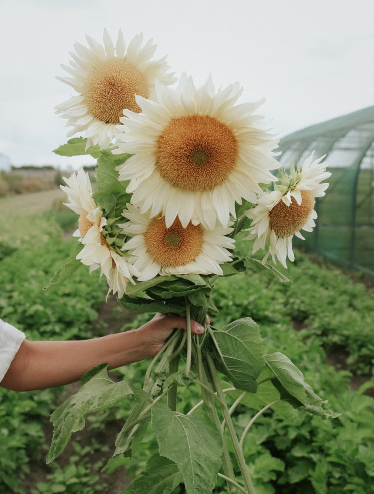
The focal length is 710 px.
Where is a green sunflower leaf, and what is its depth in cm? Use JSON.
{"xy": [85, 405], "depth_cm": 82.2}
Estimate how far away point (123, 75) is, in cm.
81.9
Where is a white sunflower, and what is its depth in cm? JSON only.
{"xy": [195, 153], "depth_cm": 76.6}
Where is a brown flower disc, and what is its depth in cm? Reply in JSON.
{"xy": [196, 152], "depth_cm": 76.6}
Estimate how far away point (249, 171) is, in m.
0.786
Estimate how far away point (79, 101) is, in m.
0.837
